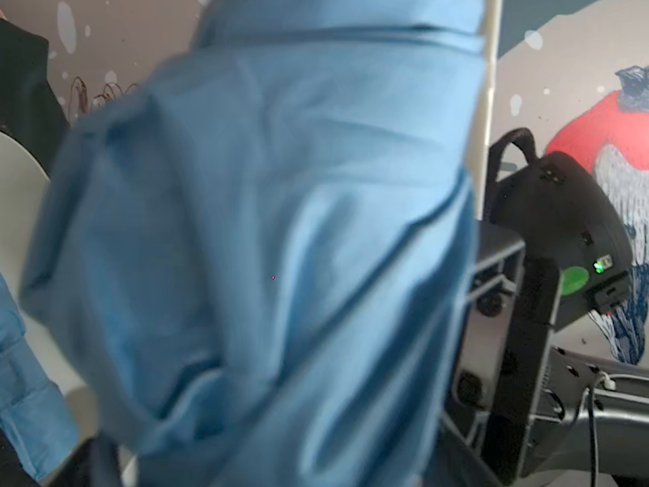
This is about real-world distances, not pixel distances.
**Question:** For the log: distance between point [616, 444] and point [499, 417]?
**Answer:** 22.1 cm

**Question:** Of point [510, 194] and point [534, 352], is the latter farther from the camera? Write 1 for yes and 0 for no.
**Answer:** 0

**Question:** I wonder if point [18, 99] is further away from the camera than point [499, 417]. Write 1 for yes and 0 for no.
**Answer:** 1

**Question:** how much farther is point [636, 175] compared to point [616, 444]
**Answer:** 34.3 cm

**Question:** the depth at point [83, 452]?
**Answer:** 9.2 cm

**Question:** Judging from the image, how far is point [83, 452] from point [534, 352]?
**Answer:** 13.6 cm

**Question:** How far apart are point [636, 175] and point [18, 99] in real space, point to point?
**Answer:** 74.3 cm

